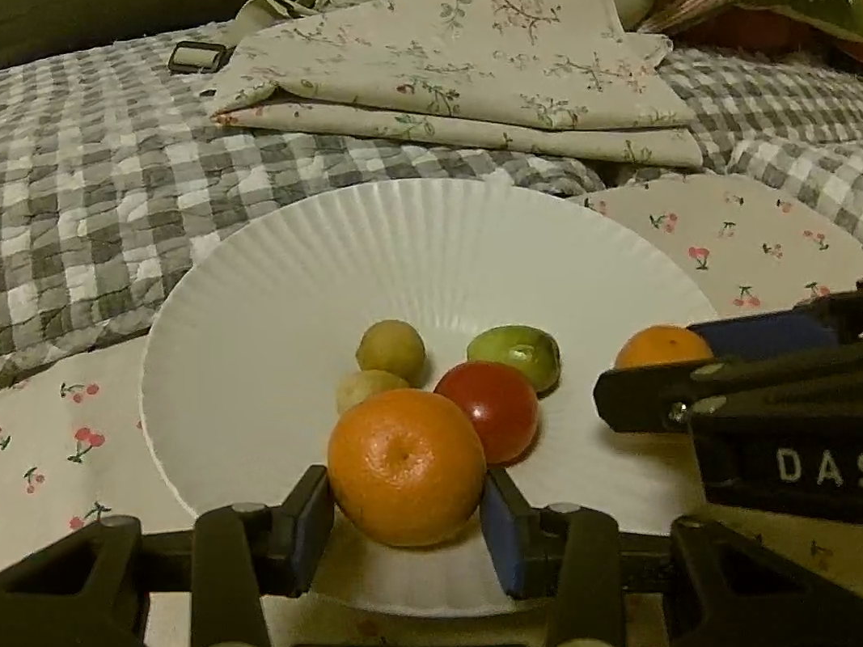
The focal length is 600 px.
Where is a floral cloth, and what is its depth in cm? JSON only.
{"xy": [526, 60], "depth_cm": 40.8}
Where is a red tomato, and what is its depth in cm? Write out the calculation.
Position in the image: (498, 399)
Opposite edges: (464, 363), (527, 448)
Apparent size = √((527 - 464)² + (448 - 363)²) = 106 px
Real size ≈ 3.6 cm
Distance from the camera = focal length × real size / apparent size = 600 × 3.6 / 106 = 20.4 cm
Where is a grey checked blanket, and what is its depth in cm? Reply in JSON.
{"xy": [4, 224], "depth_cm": 24.7}
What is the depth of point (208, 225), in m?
0.273
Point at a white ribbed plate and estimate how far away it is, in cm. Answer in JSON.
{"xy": [251, 344], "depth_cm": 22.8}
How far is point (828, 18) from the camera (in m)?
0.467
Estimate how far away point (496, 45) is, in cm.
41.9
